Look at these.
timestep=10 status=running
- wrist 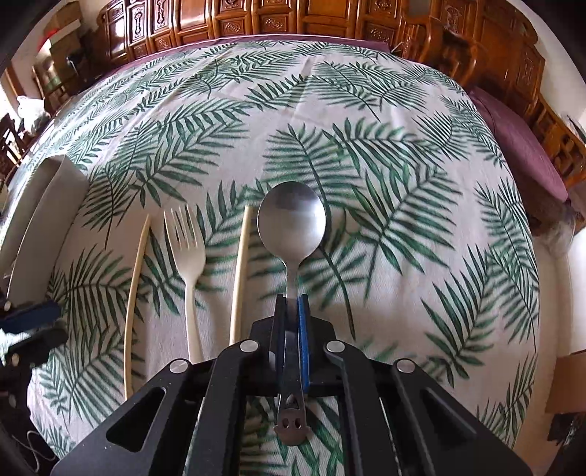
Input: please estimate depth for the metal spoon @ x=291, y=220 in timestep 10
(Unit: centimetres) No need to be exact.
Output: 14 cm
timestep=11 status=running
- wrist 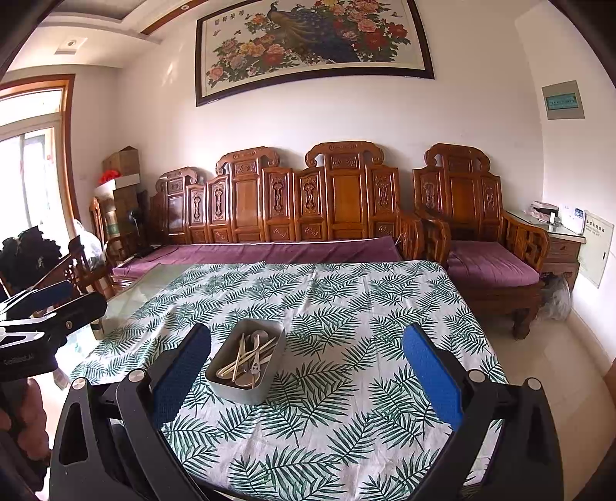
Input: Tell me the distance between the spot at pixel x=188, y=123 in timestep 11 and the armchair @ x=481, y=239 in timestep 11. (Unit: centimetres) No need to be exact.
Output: 242 cm
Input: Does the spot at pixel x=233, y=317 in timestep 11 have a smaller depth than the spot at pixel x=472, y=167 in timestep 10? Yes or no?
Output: No
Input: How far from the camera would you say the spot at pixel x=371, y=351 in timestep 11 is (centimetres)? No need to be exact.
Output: 49 cm
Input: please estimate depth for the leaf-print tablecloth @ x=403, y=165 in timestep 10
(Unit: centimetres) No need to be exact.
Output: 17 cm
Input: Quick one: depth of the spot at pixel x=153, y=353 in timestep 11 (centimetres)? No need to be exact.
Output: 51 cm
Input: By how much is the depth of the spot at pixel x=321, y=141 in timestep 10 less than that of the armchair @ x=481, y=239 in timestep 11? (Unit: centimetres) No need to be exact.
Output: 113 cm
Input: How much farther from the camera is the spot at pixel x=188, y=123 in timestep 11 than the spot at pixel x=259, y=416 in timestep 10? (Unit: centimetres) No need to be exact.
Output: 147 cm
